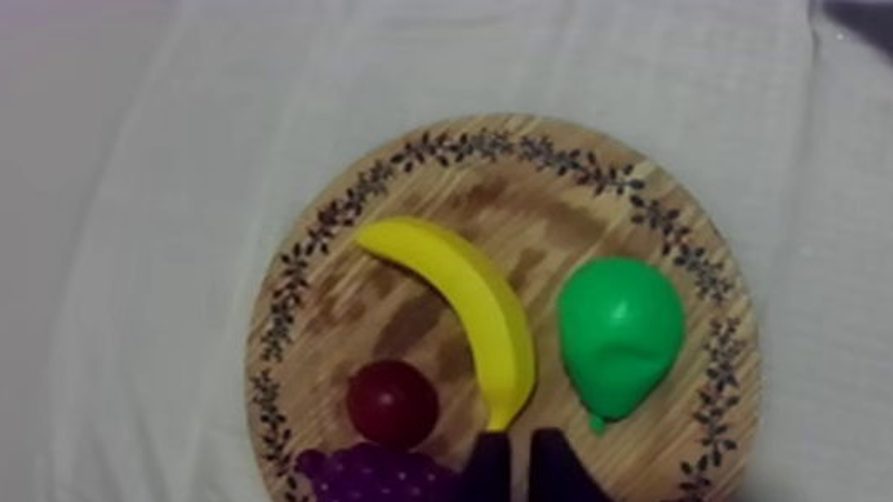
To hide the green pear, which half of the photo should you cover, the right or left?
right
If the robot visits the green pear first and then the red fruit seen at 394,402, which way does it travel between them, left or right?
left
